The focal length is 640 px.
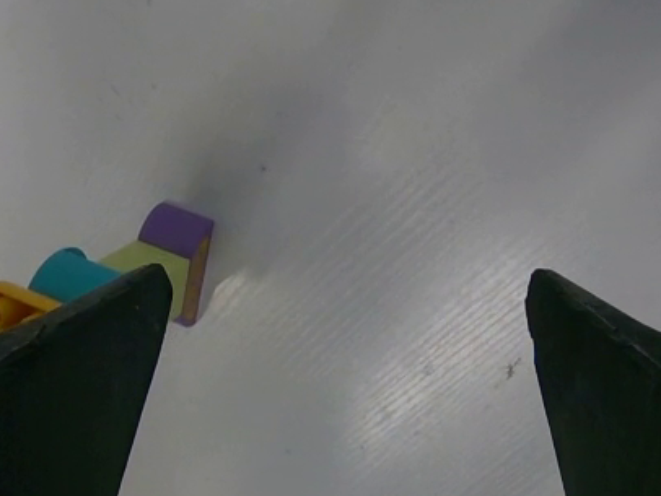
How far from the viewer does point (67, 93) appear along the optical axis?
0.337m

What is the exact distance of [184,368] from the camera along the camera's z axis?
1.216ft

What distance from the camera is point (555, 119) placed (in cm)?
26.5

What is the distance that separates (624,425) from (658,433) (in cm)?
1.1

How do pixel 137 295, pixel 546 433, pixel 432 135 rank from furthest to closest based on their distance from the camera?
pixel 546 433 > pixel 432 135 > pixel 137 295

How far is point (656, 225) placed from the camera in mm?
266

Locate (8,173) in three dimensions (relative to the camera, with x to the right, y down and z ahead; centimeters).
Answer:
(-18.1, -4.3, 36.6)

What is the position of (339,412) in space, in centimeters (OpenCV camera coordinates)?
(0.5, 8.7, 34.7)

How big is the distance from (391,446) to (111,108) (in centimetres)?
23.0

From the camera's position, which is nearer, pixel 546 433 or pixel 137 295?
pixel 137 295

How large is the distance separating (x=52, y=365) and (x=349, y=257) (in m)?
0.221

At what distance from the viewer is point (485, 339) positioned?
30.7 centimetres

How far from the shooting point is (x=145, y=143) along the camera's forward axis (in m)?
0.332

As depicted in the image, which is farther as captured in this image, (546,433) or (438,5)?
(546,433)

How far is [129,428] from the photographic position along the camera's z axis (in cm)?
13.4

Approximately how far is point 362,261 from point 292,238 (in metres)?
0.037

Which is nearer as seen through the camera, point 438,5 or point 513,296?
point 438,5

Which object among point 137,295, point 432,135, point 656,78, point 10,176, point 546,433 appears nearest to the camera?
point 137,295

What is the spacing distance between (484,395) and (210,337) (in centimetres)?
14.9

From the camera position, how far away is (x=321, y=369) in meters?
0.342

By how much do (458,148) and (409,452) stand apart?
16.4 centimetres

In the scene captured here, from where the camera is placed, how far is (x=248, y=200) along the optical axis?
32.4 centimetres

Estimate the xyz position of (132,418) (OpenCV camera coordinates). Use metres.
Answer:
(-0.040, 0.035, 0.135)
